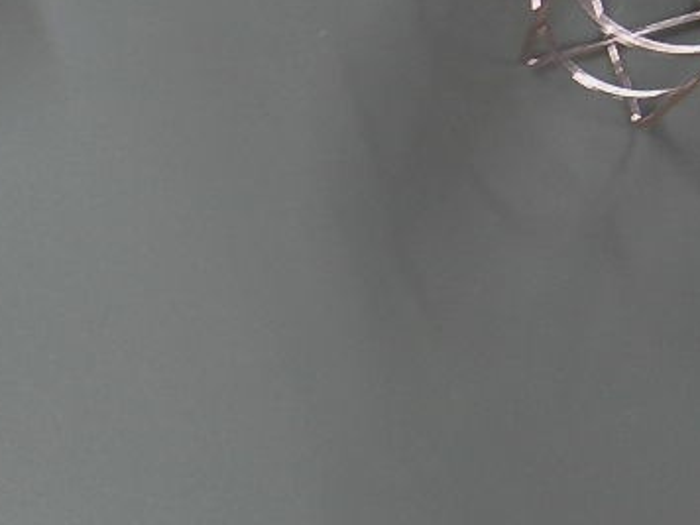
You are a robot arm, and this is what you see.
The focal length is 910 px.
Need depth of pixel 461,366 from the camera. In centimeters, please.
42.3
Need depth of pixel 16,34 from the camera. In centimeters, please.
45.3
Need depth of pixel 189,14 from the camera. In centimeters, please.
44.8
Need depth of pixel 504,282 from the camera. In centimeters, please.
42.6
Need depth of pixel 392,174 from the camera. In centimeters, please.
43.4
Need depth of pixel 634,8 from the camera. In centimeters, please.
43.6
